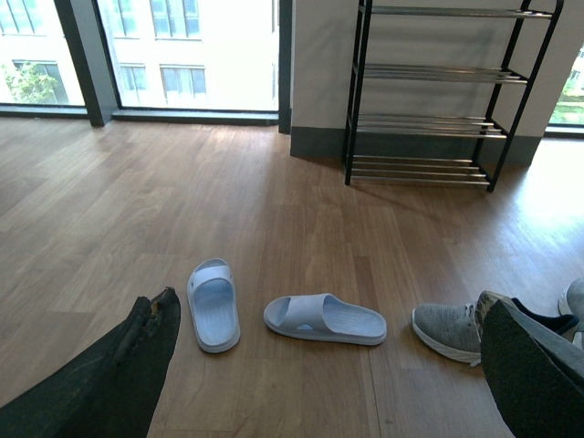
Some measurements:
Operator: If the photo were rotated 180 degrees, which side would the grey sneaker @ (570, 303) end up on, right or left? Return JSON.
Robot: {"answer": "left"}
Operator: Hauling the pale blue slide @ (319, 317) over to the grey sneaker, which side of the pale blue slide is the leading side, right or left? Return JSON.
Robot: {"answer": "right"}
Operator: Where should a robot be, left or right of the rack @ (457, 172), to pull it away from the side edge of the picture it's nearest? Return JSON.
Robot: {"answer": "left"}
